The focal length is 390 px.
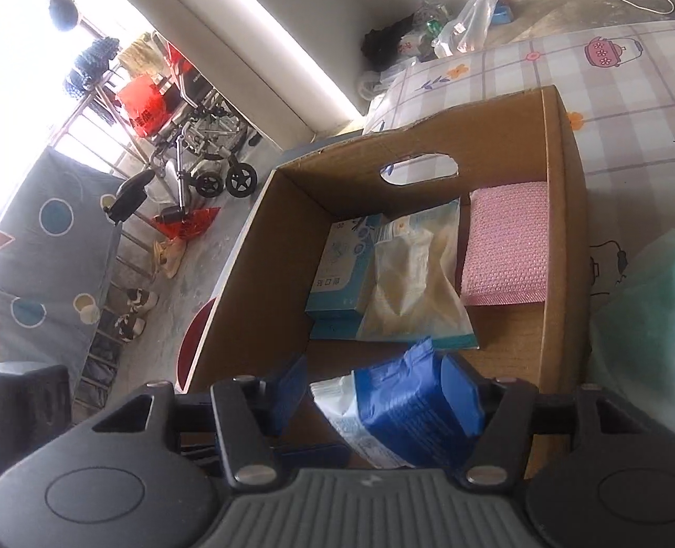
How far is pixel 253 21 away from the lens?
1.287 m

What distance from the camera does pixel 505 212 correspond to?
0.314 meters

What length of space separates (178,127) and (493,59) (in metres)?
1.674

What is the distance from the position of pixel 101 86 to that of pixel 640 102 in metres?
2.613

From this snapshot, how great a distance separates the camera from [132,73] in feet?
6.951

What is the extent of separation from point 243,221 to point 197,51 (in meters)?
0.818

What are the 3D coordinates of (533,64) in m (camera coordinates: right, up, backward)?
(0.260, 0.286, -0.429)

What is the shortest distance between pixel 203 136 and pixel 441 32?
3.892 feet

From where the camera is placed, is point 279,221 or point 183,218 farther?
point 183,218

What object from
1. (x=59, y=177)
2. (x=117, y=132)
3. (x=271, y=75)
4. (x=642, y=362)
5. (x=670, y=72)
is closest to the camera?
(x=642, y=362)

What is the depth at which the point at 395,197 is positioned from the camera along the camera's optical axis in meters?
0.397

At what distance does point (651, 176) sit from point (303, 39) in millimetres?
1439

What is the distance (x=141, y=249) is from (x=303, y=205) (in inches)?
85.02

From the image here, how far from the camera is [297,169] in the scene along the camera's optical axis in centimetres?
39.6

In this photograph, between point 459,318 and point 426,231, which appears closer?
point 459,318

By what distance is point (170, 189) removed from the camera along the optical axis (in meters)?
1.910

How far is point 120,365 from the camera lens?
2.110 meters

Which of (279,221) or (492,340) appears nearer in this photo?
(492,340)

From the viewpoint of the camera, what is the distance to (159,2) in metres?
1.175

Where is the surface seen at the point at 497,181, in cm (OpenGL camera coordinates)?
(14.6, 8.6, -33.4)

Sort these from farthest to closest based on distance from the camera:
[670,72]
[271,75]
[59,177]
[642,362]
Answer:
1. [59,177]
2. [271,75]
3. [670,72]
4. [642,362]

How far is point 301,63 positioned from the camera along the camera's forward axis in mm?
1440

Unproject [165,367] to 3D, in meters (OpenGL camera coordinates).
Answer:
(-0.831, -0.445, -1.726)
